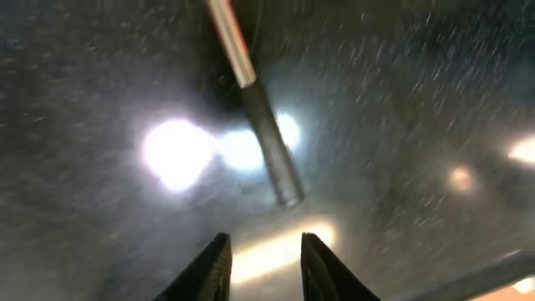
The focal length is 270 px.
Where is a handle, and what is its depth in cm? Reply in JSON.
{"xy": [267, 137], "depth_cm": 16.6}
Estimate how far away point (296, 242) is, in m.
0.198
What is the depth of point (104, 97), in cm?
14.9
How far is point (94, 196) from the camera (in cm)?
17.1
